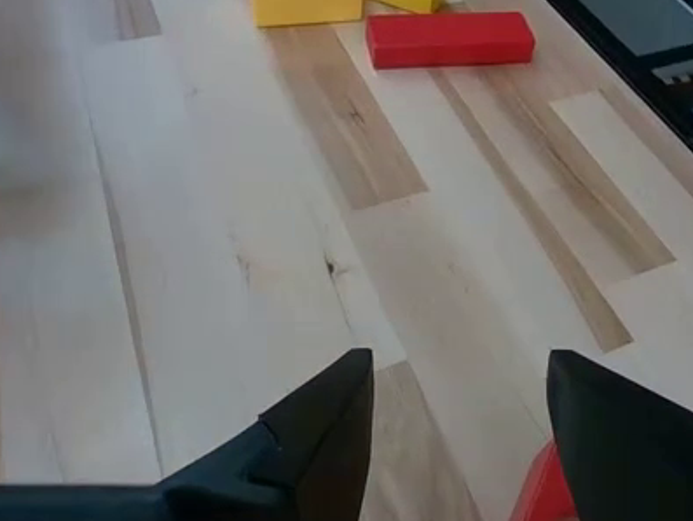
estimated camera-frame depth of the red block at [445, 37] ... 302 millimetres
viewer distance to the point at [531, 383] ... 201 millimetres
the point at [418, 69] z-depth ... 308 millimetres
